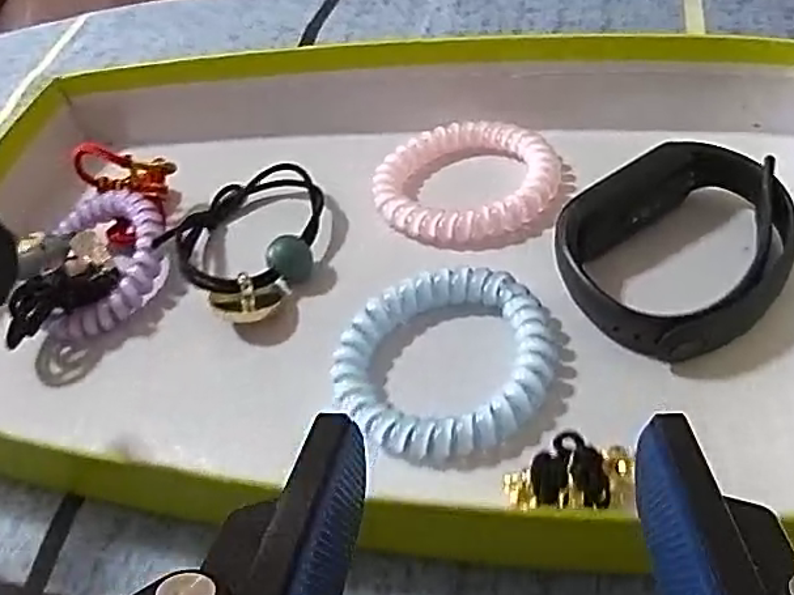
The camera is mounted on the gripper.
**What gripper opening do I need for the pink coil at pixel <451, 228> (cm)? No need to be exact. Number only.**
6

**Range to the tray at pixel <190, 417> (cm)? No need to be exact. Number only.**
19

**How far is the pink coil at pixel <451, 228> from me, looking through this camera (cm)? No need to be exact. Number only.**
22

